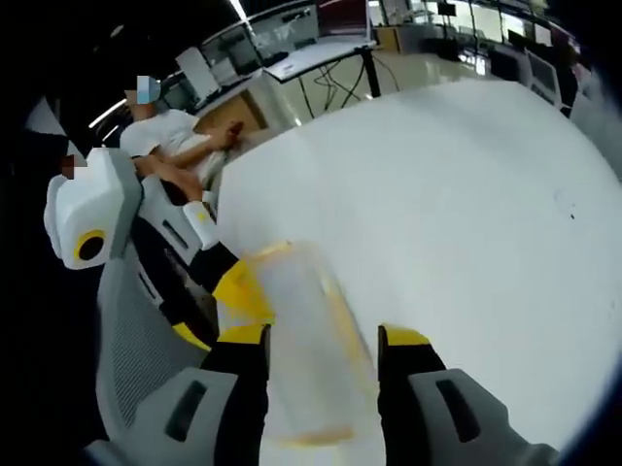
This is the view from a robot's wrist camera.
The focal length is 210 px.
Verify: pixel (243,85) has smaller depth from the camera than pixel (420,288). Yes or no?
no

Tell me how far into the scene pixel (290,146) sits, measured from the camera.
0.412 metres

Pixel (325,292) or pixel (238,135), farther from camera?
pixel (238,135)

In this image, which is closer: pixel (335,282) or pixel (252,88)?
pixel (335,282)

